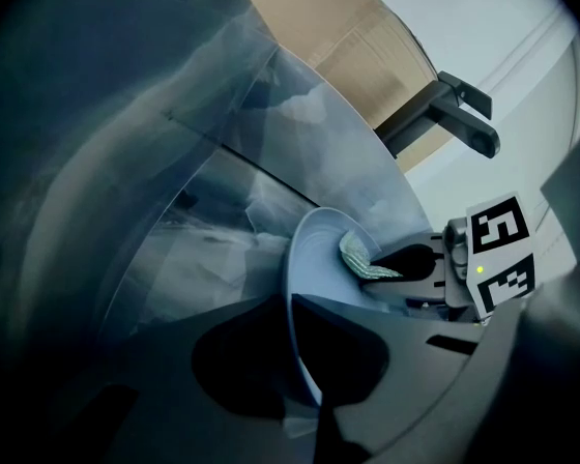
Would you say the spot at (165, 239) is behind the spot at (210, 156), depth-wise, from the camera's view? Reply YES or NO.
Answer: NO
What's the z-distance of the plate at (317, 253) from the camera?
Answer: 16.9 cm
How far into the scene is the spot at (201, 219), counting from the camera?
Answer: 10.9 cm
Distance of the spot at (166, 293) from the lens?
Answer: 7.1 cm
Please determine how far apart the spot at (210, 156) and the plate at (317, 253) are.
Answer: 15.9 cm
